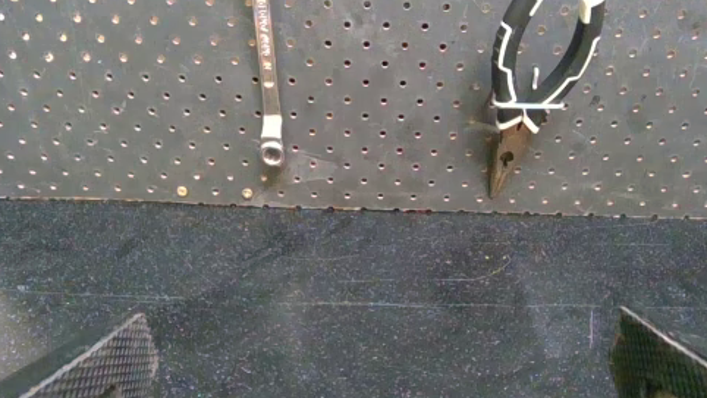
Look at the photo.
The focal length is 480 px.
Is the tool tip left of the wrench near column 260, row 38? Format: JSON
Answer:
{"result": false}
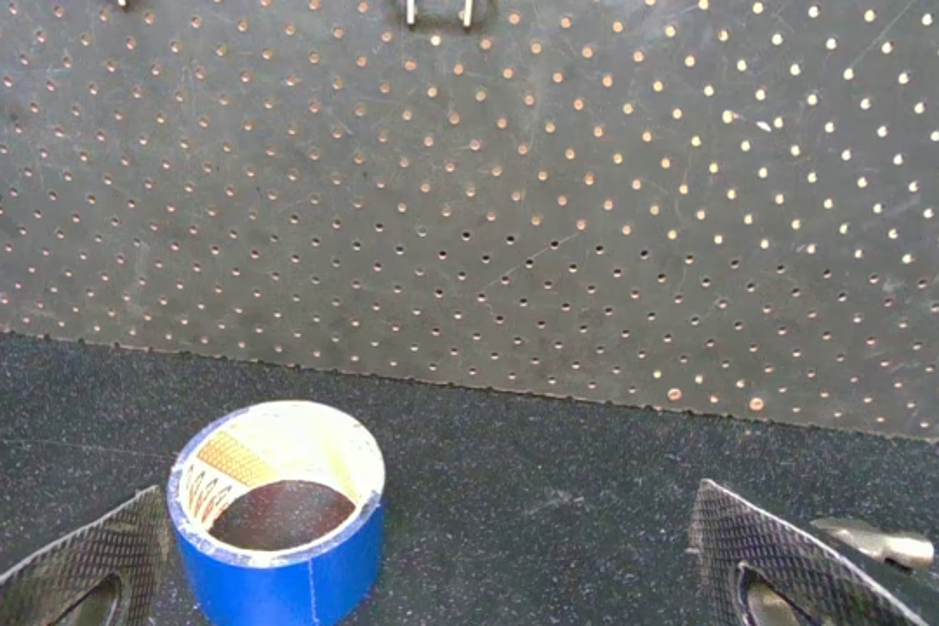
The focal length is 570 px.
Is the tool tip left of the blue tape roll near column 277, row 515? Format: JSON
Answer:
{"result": false}
